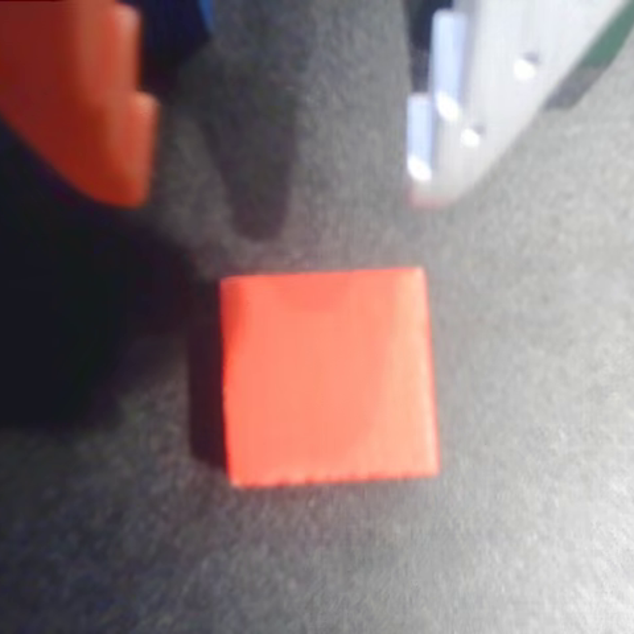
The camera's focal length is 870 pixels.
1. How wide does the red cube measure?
~3.1 centimetres
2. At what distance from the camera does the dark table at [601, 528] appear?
~15.8 centimetres
